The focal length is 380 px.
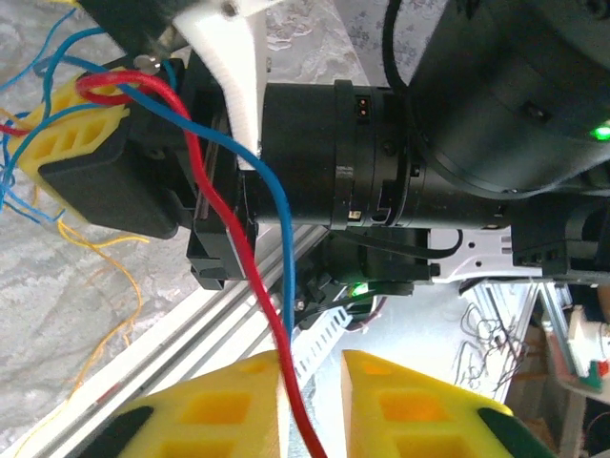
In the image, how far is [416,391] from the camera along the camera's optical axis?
0.070 meters

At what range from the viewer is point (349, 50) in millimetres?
563

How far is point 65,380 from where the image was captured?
27.8cm

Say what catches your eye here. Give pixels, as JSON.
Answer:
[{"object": "blue wire", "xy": [289, 250]}, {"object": "red wire", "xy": [229, 216]}]

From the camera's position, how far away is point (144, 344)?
1.045 feet

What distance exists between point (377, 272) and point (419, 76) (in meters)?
0.289

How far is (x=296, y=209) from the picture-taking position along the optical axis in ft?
0.457

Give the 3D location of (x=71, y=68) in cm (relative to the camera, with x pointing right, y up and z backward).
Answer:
(-19.5, 13.2, -30.3)

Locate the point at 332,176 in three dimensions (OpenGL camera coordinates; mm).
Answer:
(8, 18, -132)

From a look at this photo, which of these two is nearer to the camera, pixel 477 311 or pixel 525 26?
pixel 525 26

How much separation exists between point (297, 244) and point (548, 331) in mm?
1013

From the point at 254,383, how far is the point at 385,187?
0.281ft

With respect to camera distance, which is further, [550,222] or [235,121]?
[550,222]

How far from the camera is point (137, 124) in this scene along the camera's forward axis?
4.87 inches

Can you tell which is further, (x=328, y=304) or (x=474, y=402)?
(x=328, y=304)

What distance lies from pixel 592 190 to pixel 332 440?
430 millimetres

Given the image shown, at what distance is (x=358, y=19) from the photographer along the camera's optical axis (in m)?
0.617

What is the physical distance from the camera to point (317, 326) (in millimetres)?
460
